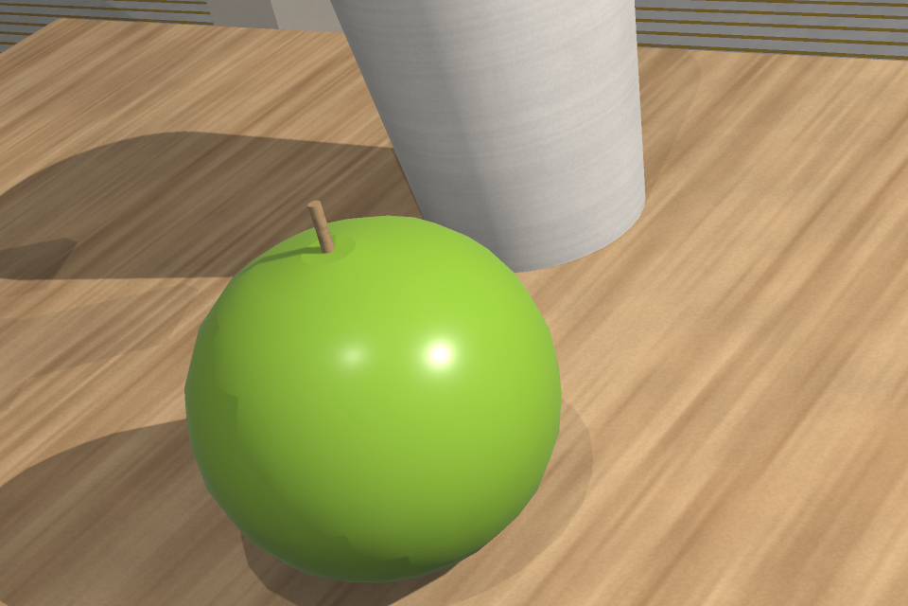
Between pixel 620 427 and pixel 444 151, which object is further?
pixel 444 151

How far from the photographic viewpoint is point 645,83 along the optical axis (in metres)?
0.52

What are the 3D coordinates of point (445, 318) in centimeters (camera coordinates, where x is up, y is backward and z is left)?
(-0.3, -31.1, 0.1)

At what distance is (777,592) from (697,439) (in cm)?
5.2

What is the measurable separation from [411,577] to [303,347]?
0.05 m

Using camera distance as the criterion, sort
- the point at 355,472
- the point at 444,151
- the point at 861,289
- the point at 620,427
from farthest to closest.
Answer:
the point at 444,151, the point at 861,289, the point at 620,427, the point at 355,472

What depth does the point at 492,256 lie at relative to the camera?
0.33 m

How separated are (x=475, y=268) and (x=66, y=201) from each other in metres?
0.26

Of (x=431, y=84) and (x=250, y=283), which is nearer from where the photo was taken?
(x=250, y=283)

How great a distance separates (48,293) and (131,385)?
71 mm

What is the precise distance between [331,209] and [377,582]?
185mm

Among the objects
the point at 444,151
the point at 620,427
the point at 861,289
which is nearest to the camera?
the point at 620,427

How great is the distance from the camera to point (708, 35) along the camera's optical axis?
2587 millimetres

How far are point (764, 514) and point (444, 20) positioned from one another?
13.9cm

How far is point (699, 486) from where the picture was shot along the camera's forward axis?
348 millimetres

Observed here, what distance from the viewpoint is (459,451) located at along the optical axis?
12.15 inches

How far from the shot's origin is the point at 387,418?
0.30 meters

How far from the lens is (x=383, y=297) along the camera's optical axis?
0.31 m

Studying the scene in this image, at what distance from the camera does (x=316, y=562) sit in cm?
32.1

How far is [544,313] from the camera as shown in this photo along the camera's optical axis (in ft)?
1.38

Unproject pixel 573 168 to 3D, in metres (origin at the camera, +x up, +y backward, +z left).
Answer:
(0.034, -0.424, -0.030)

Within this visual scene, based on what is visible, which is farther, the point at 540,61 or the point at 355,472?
the point at 540,61

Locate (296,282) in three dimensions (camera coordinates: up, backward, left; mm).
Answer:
(4, -318, 29)
